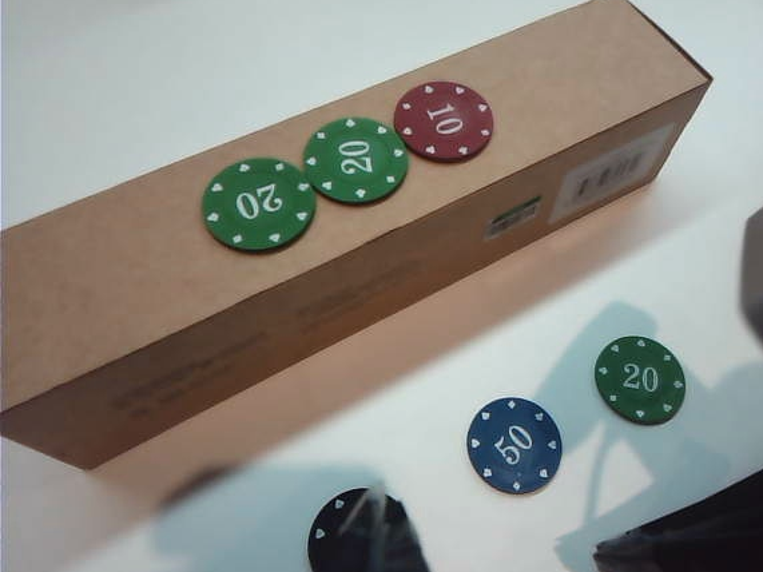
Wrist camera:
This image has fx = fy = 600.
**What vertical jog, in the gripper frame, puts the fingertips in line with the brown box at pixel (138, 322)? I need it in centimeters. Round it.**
For the arm to point straight at the brown box at pixel (138, 322), its up/down shift in the end effector's frame is 3 cm down.

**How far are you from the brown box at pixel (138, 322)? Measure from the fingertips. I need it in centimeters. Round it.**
13 cm away.

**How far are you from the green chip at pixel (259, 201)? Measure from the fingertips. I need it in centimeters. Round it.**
15 cm away.

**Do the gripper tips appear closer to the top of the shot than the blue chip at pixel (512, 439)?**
No.

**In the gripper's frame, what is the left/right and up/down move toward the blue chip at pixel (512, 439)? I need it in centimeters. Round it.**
Go 4 cm to the right and 10 cm down.

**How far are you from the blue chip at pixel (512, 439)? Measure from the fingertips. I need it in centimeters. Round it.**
16 cm away.

